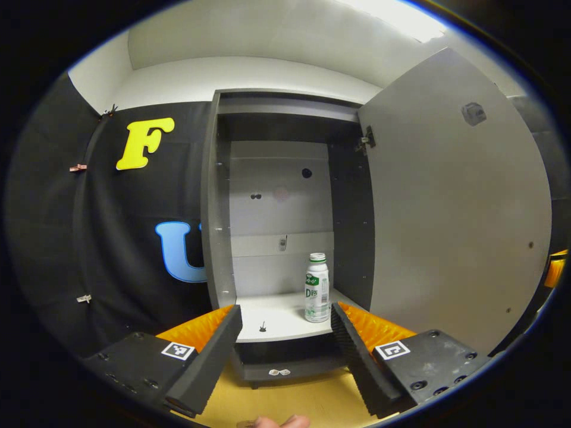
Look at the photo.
camera range to point column 240, row 246 (cm): 59.7
closer to viewer point column 405, row 321 vs point column 238, row 239: point column 405, row 321
lens-to-point column 344, row 90 distance (cm): 106.7
point column 186, row 286 distance from viewpoint (cm): 68.6
point column 173, row 340 vs point column 421, row 211 closest: point column 173, row 340
